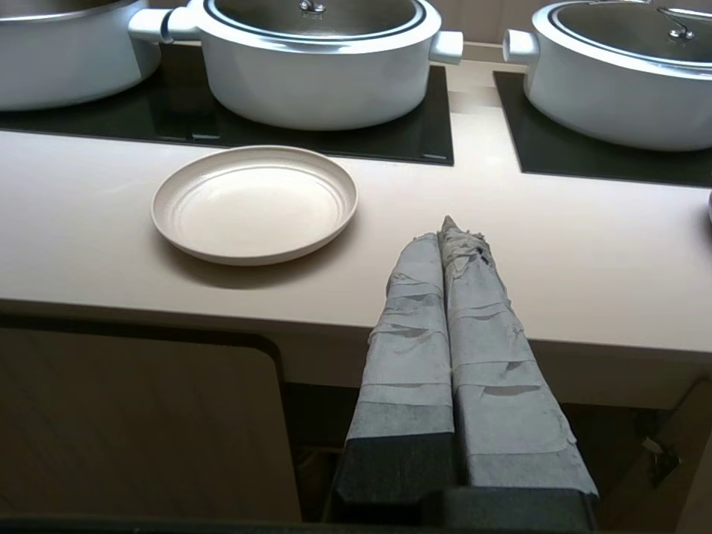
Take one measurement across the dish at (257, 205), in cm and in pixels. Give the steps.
Actual size: about 19.3 cm
Edge pixels: (152, 219), (357, 193)
Size in pixels = sqrt((357 - 152)^2 + (219 - 193)^2) = 207 px
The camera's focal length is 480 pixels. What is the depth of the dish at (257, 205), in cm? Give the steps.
Depth = focal length * actual size / size in pixels = 480 * 19.3 / 207 = 44.8 cm
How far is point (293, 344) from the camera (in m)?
0.422
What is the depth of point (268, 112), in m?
0.596
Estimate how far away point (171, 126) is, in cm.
58.1
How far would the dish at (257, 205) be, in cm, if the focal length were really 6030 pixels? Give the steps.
Depth = focal length * actual size / size in pixels = 6030 * 19.3 / 207 = 562.2 cm
